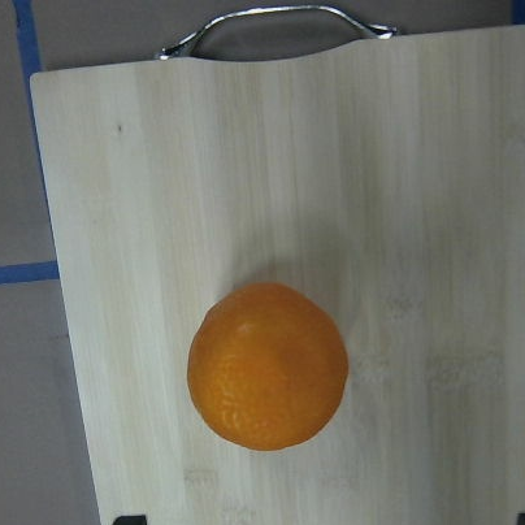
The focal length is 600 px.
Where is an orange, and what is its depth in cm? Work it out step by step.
Position in the image: (267, 363)
Endpoints: (228, 440), (307, 298)
Size in the image = √((307 - 228)² + (440 - 298)²) = 162 px
True size ≈ 7.0 cm
Depth = focal length × true size / size in the image = 600 × 7.0 / 162 = 25.9 cm
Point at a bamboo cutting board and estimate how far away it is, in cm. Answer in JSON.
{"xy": [359, 174], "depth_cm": 29.0}
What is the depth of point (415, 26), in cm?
28.1
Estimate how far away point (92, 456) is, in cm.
34.1
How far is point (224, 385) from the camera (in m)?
0.246
